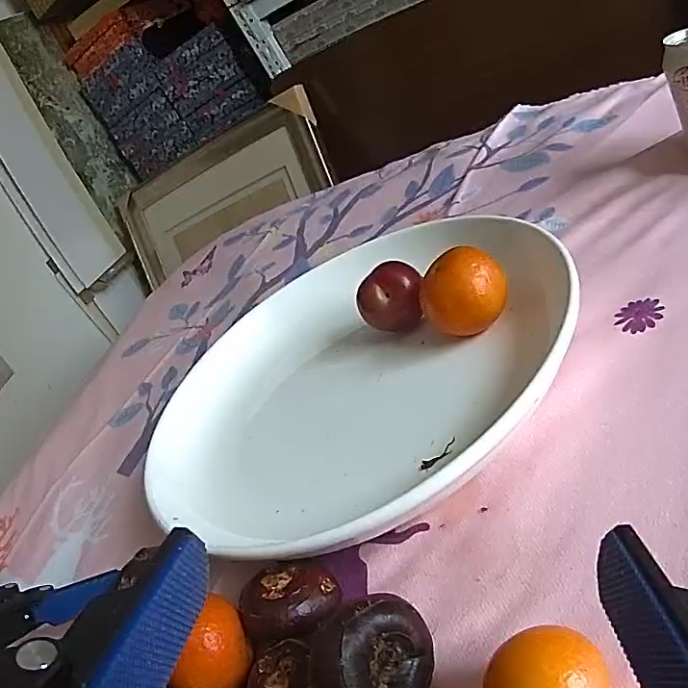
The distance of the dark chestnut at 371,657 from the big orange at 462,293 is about 7.1 in.
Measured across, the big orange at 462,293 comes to 1.7 in.
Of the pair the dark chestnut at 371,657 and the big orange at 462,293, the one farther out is the big orange.
